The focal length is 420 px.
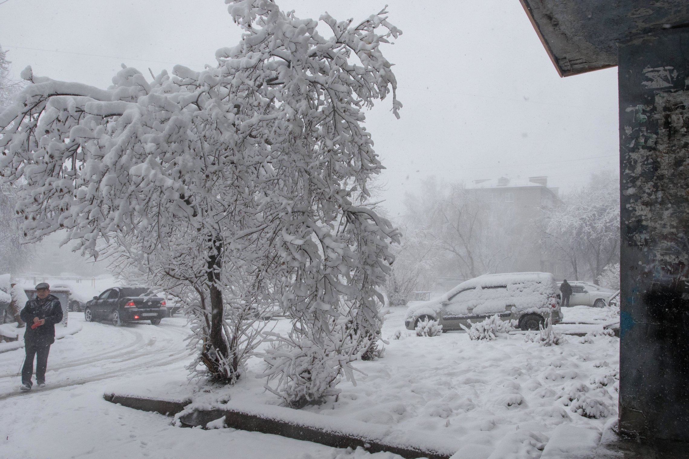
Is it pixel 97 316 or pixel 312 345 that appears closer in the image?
pixel 312 345

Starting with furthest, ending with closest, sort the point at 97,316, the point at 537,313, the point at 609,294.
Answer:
the point at 609,294, the point at 97,316, the point at 537,313

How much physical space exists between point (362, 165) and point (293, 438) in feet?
8.98

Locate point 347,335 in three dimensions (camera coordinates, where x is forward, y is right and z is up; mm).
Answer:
(4562, 34, -1144)

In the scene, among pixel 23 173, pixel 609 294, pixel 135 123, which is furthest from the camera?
pixel 609 294

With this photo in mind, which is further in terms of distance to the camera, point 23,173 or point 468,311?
point 468,311

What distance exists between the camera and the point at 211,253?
4824 millimetres

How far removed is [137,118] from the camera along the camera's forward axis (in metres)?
3.22

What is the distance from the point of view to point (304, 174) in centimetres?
377

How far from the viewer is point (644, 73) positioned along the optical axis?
347cm

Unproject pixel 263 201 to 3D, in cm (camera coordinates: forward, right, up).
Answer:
(366, -70, 24)

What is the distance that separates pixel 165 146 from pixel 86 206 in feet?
2.56

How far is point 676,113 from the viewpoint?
11.0 ft

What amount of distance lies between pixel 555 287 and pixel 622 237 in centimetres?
781

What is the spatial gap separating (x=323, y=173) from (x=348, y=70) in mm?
989

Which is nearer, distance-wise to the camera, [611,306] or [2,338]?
[2,338]

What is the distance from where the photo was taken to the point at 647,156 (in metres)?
3.42

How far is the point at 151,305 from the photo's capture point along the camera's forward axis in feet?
51.8

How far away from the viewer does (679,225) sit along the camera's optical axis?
3.27 m

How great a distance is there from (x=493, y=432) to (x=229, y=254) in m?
3.17

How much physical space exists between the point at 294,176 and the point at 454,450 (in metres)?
2.63

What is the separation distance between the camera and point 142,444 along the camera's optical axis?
4121 millimetres

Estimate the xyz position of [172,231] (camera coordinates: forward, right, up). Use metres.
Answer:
(4.14, -1.68, -0.02)
